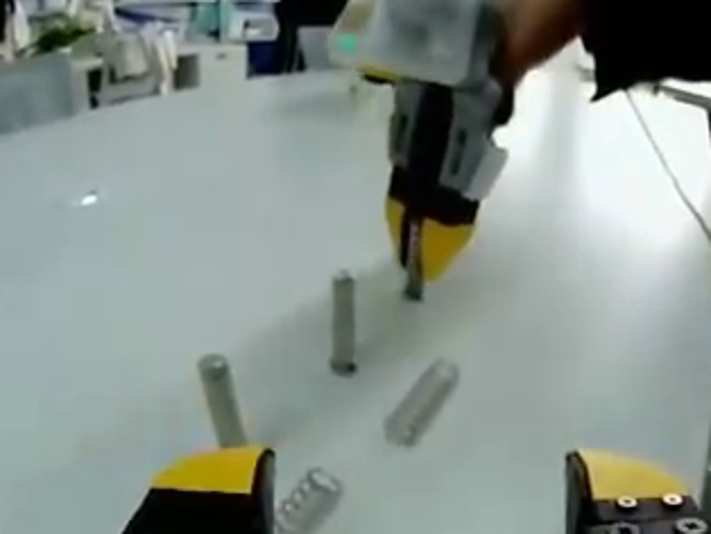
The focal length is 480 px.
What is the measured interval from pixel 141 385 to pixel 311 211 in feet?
0.844

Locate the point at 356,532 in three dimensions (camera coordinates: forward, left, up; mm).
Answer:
(175, 3, -109)

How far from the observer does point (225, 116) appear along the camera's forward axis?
33.47 inches

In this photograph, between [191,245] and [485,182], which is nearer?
[485,182]

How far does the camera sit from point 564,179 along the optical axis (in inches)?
22.15

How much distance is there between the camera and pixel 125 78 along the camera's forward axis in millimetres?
2357

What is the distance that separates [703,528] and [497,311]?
0.830 ft

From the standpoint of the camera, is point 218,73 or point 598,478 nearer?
point 598,478

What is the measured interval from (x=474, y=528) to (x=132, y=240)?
35.7 centimetres

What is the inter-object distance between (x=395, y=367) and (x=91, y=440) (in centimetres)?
17.2

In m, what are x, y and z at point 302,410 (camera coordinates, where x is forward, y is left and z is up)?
(0.237, 0.029, -0.073)

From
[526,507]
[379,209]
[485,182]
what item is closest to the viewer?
[526,507]

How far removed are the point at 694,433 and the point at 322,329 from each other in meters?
0.228

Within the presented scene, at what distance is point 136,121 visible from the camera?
84.6cm

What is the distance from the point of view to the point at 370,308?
0.315 metres

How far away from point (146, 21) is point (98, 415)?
4.440 metres

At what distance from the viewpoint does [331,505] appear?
18.7 centimetres

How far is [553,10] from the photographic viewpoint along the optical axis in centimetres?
22.9

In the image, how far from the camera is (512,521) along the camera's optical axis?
0.175 metres

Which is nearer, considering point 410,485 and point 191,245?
point 410,485

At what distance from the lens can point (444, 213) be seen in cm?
27.9

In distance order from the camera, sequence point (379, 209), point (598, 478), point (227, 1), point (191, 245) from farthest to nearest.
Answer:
point (227, 1), point (379, 209), point (191, 245), point (598, 478)

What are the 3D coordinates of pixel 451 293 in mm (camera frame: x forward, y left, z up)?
(334, -68, -19)
